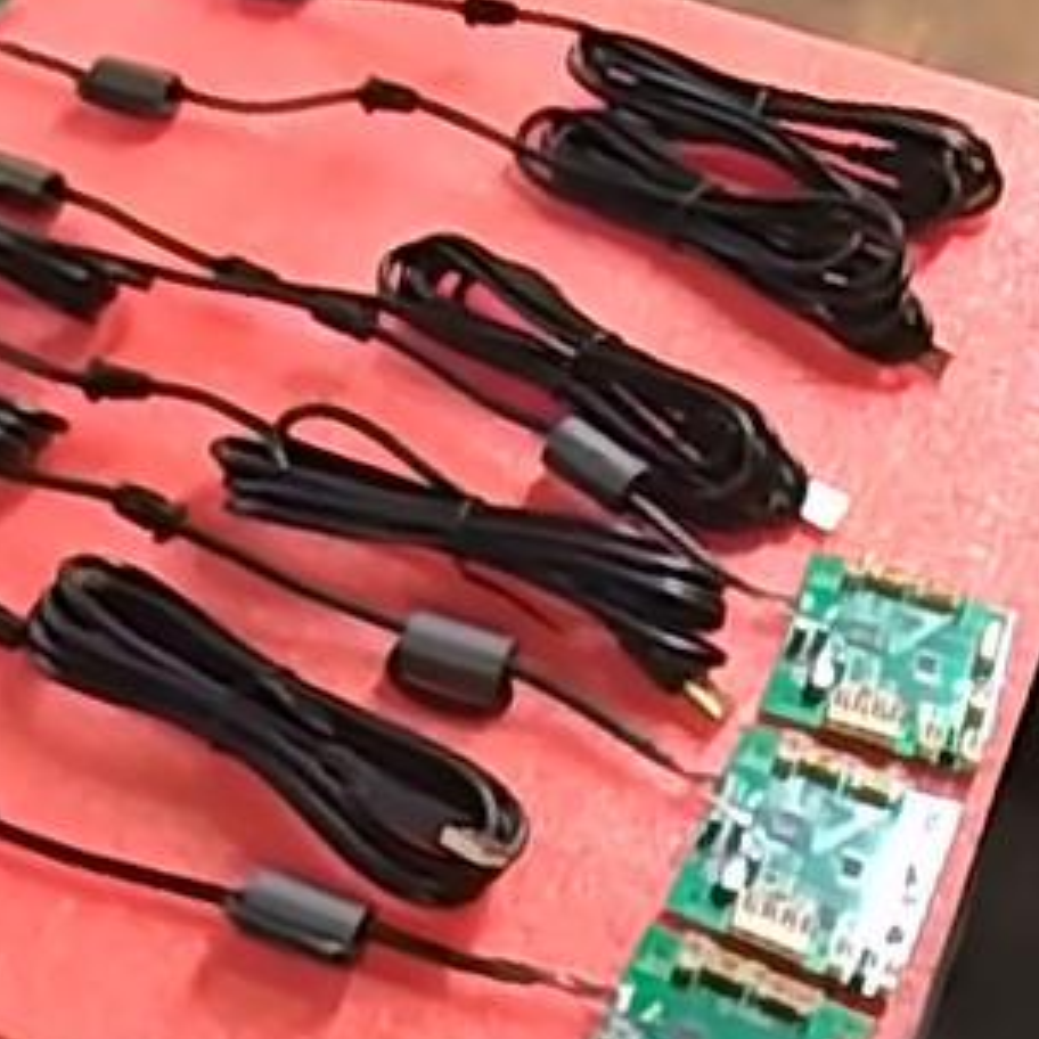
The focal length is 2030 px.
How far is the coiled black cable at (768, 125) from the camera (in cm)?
68.1
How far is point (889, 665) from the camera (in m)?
0.55
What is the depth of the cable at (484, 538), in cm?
54.8
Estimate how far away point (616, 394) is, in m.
0.59
